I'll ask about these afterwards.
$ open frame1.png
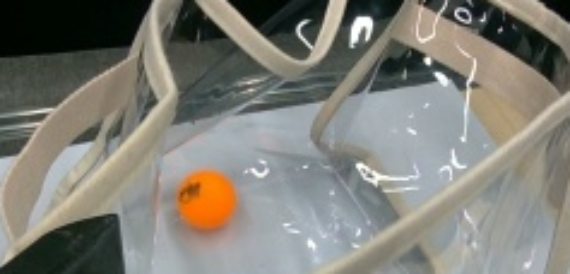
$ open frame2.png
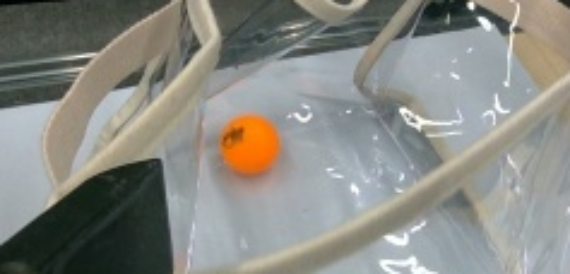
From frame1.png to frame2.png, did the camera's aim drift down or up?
down
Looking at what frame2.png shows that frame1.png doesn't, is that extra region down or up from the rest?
down
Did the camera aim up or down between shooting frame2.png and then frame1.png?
up
